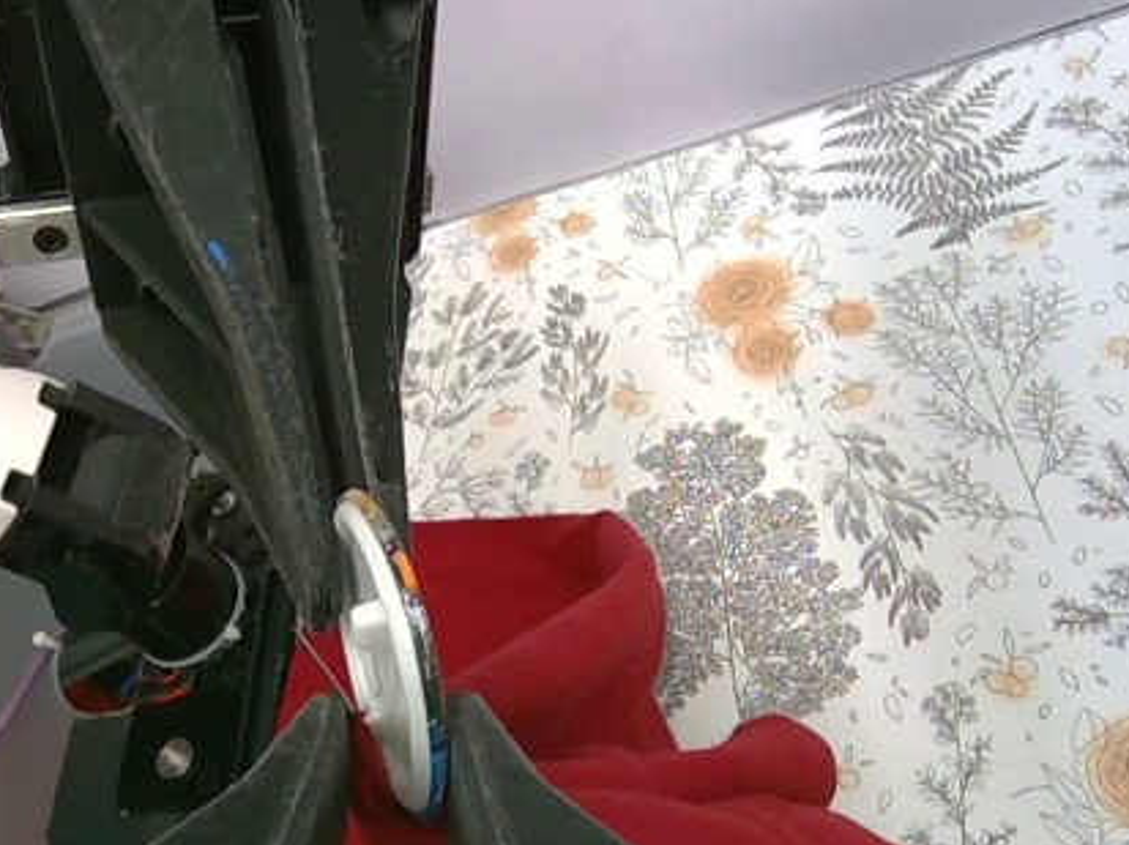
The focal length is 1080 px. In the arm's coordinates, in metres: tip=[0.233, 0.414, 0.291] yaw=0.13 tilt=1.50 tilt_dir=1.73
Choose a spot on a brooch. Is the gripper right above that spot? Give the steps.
Brooch: at (386, 644)
Where the gripper would land: (395, 716)
Offset right in the image ≈ 0.008 m
Offset up in the image ≈ -0.002 m
Image right, in the arm's axes = (cos(yaw), sin(yaw)) = (cos(0.13), sin(0.13)) = (0.992, 0.130)
Image up, in the arm's axes = (-sin(yaw), cos(yaw)) = (-0.130, 0.992)
Move = offset right * image right + offset up * image up = 0.008 * (0.992, 0.130) + (-0.002) * (-0.130, 0.992) = (0.008, -0.001) m
New position = tip + move = (0.233, 0.414) + (0.008, -0.001) = (0.241, 0.413) m
Distance to move = sqrt(0.008^2 + (-0.001)^2) = 0.008 m
Lined up (within 0.02 m)? 0.008 < 0.02, so yes
